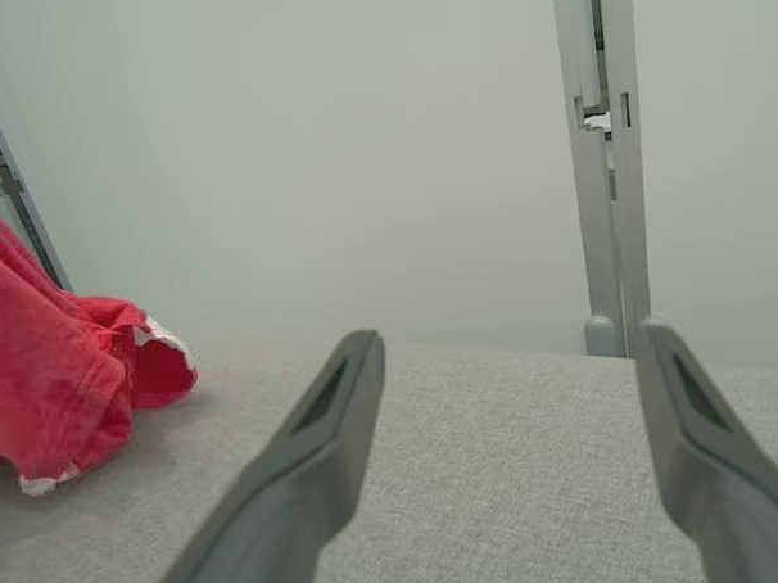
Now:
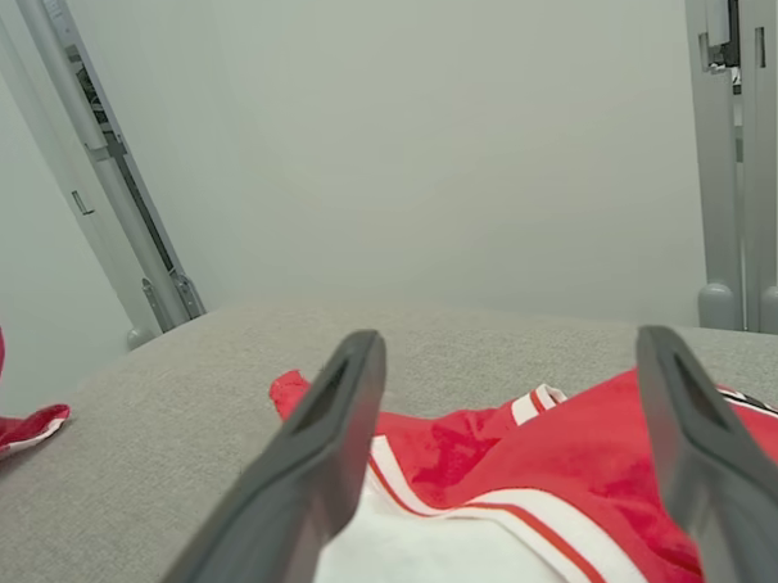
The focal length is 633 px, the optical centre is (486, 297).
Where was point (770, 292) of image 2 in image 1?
[646, 322]
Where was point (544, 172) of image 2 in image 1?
[443, 214]
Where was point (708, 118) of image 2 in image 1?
[584, 164]
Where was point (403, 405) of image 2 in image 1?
hidden
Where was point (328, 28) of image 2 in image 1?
[235, 74]
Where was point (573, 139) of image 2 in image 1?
[468, 184]
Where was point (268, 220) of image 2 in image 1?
[172, 256]
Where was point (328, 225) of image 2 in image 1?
[234, 261]
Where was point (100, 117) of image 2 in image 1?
out of view
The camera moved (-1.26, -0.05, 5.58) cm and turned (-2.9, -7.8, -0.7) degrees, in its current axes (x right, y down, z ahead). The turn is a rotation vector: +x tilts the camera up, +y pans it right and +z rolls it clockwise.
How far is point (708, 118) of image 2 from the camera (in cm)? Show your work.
Same point in image 1: (584, 164)
Lens distortion: small
Corrected for the turn = (584, 164) rotated by (2.9, 7.8, 0.7) degrees = (678, 127)
Shift in x = 678 - 708 = -30 px
Pixels from centre = 678 - 486 = 192 px
Depth = (focal length · move right - pixels from centre · move ahead) / shift = (633 · (-1.26) - 192 · 5.58) / (-30) = (-797.58 - 1071.36) / (-30) = -1868.94 / (-30) = 62.3 cm
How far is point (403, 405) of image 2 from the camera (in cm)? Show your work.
Same point in image 1: hidden, so can't triangulate
Estimated depth ≈ 37.0 cm
